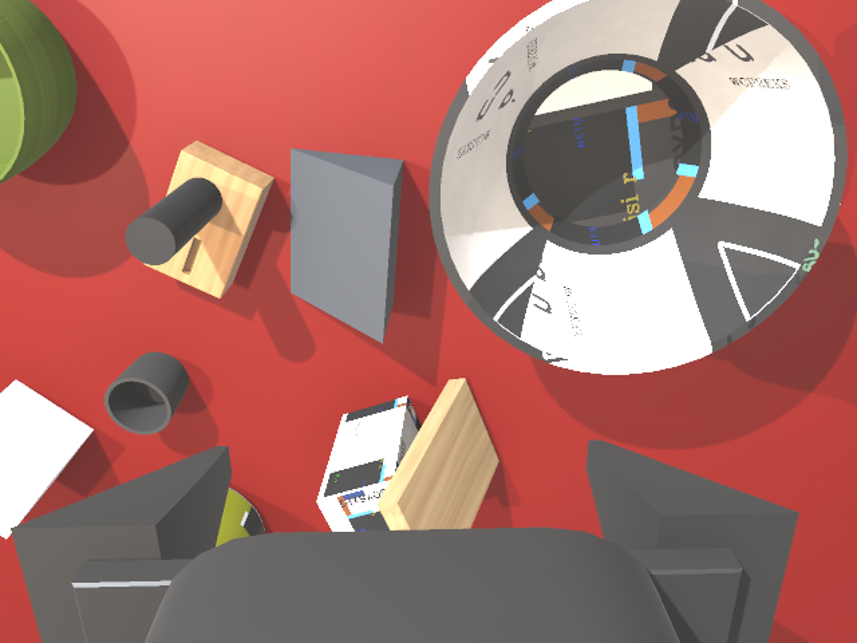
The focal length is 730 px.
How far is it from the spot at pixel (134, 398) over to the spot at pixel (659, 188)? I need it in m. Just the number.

0.287

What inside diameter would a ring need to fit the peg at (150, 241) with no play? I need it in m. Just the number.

0.019

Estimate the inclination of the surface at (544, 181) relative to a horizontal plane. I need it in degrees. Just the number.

0

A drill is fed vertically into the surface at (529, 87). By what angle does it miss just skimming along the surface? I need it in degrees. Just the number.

28

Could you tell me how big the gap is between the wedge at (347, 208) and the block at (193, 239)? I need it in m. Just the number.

0.008

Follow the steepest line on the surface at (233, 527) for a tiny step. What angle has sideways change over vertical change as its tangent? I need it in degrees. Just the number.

0

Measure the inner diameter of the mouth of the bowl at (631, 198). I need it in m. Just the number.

0.136

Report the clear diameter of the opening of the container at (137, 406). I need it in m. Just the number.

0.030

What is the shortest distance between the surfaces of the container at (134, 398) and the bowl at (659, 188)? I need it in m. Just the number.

0.174

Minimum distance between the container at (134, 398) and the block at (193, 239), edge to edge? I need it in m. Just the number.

0.055

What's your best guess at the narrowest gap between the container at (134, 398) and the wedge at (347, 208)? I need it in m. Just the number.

0.076

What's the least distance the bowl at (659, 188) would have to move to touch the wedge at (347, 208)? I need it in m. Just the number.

0.028

